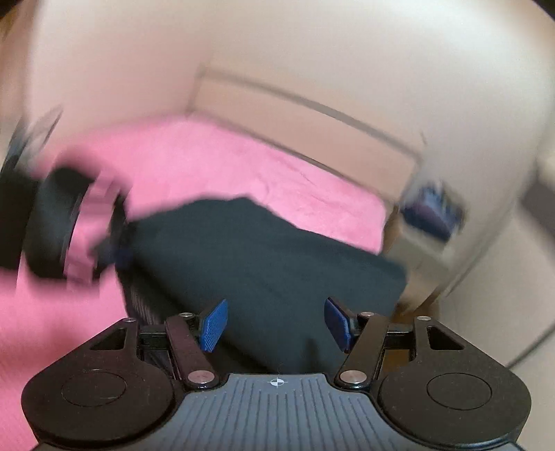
- the point at (370, 42) z-depth: 3.6 feet
- spatial distance the point at (254, 50) to the point at (205, 28): 1.2 feet
- depth to the point at (254, 50): 4.5 feet
- sensor-to-point at (131, 197) distance: 2.7 feet
- depth at the point at (205, 28): 4.0 feet
- the point at (447, 232) distance to camera: 4.1 feet
- distance camera to the point at (337, 78): 4.2 feet
- measured depth of the point at (389, 222): 4.7 feet
